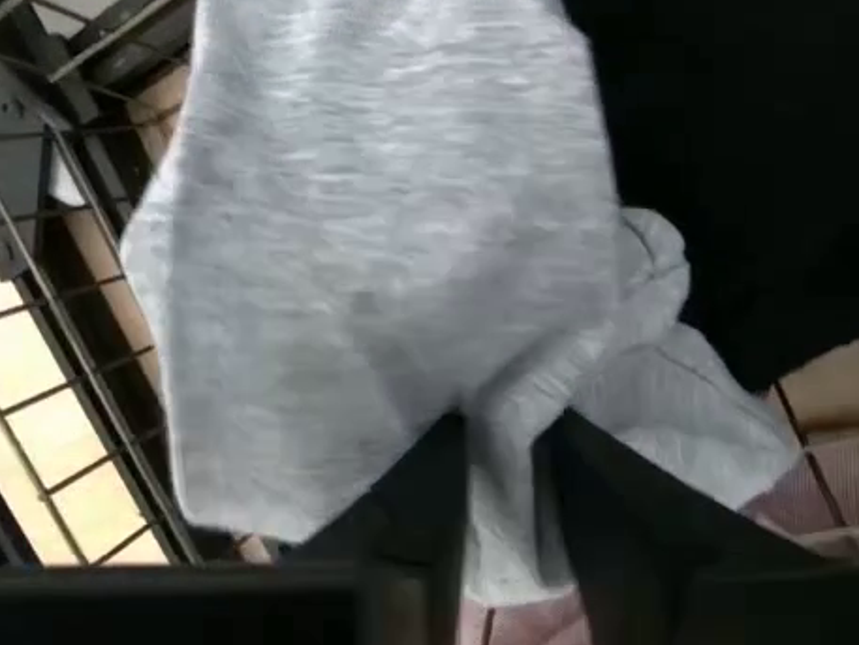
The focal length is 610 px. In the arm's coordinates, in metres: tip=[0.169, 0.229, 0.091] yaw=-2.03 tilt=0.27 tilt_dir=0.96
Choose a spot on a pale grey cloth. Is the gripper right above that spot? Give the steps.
Pale grey cloth: at (388, 266)
Going straight down, the gripper lands at: (504, 433)
Gap right in the picture ≈ -0.019 m
Gap up in the picture ≈ 0.031 m
Picture right, in the arm's axes = (cos(yaw), sin(yaw)) = (cos(-2.03), sin(-2.03)) = (-0.443, -0.896)
Picture up, in the arm's axes = (-sin(yaw), cos(yaw)) = (0.896, -0.443)
Move = gap right × picture right + gap up × picture up = -0.019 × (-0.443, -0.896) + 0.031 × (0.896, -0.443) = (0.036, 0.003) m
Goal = tip + move = (0.169, 0.229) + (0.036, 0.003) = (0.205, 0.232) m
Length of the move = √(0.036² + 0.003²) = 0.036 m
Lined up (within 0.02 m)? 0.036 ≥ 0.02, so no
